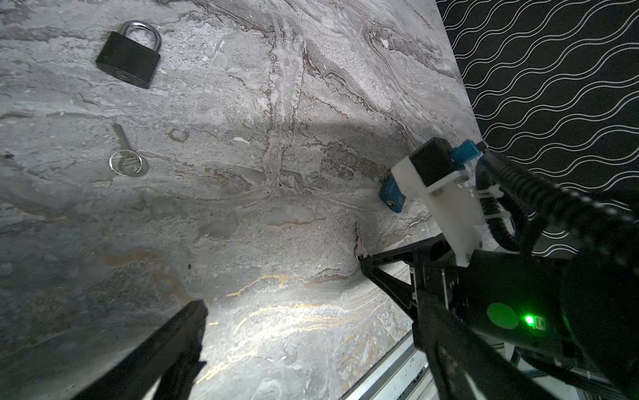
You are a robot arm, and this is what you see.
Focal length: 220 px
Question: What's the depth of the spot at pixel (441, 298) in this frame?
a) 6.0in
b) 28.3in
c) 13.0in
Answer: a) 6.0in

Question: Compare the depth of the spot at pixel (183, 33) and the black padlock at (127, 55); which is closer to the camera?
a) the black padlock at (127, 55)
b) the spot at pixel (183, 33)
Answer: a) the black padlock at (127, 55)

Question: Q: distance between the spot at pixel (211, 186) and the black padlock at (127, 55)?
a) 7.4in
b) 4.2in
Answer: b) 4.2in

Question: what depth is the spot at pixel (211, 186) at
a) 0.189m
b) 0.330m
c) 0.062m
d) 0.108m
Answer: a) 0.189m

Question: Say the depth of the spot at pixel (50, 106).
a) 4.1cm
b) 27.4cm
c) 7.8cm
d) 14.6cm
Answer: d) 14.6cm

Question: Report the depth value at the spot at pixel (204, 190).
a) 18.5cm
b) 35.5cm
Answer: a) 18.5cm

